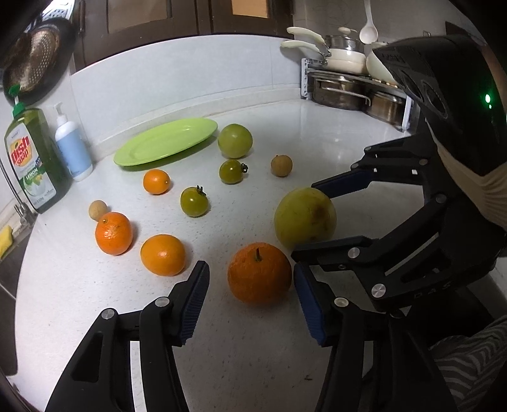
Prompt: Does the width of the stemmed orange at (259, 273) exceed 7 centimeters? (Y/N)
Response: N

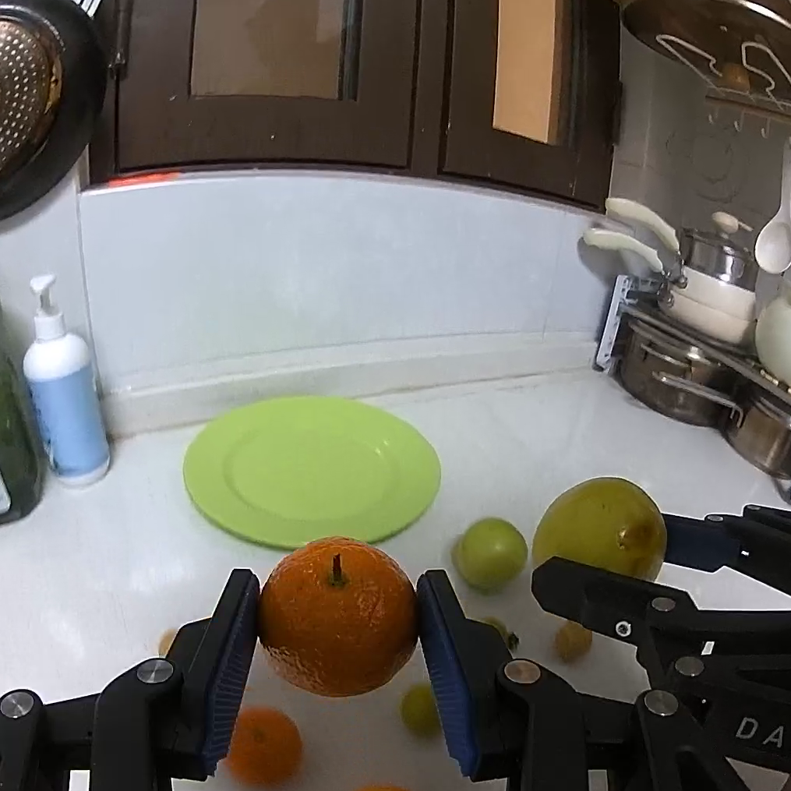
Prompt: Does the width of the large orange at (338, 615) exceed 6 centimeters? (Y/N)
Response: N

